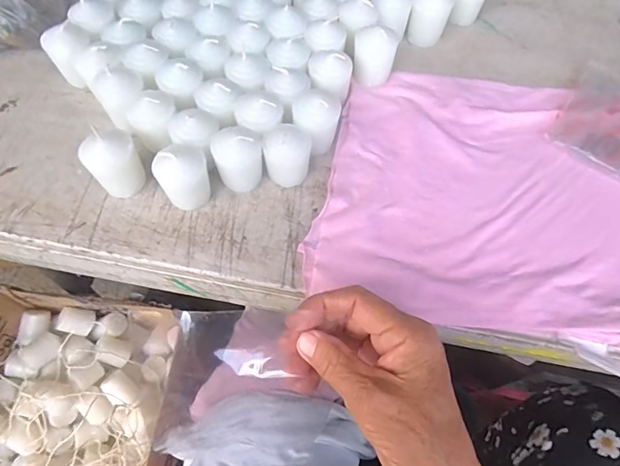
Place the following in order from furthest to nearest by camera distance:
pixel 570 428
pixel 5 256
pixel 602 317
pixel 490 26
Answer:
pixel 490 26 > pixel 570 428 > pixel 5 256 > pixel 602 317

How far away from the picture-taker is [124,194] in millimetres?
330

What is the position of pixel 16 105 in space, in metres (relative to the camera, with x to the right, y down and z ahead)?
(-0.263, -0.114, 0.373)

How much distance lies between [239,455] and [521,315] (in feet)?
0.822

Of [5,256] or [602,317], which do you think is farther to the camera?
[5,256]

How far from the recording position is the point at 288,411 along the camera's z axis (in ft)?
1.186

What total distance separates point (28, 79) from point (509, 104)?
446mm

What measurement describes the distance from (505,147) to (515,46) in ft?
0.483

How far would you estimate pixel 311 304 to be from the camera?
0.239 m

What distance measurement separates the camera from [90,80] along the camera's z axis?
338mm

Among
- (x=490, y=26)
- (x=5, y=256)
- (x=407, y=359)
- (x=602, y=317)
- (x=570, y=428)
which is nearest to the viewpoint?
(x=407, y=359)

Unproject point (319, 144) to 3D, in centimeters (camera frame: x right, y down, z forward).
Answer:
(0.8, -7.2, 33.9)

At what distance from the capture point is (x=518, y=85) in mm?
400

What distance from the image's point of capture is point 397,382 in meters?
0.210

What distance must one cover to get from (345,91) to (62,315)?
1.665ft

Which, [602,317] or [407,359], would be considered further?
[602,317]

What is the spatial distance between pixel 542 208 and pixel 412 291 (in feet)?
0.443

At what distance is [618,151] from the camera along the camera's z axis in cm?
36.3

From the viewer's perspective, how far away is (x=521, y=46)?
435 mm

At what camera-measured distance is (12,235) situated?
31.7 centimetres

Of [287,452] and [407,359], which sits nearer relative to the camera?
[407,359]

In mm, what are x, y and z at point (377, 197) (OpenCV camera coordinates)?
(54, -29, 335)

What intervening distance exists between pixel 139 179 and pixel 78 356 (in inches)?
16.06
